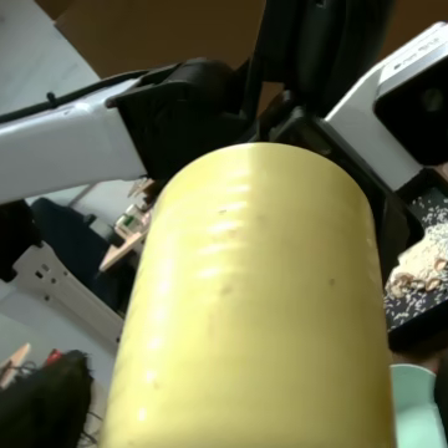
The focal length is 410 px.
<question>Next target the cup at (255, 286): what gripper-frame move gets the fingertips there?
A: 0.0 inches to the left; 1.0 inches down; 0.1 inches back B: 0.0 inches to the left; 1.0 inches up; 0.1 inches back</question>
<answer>B</answer>
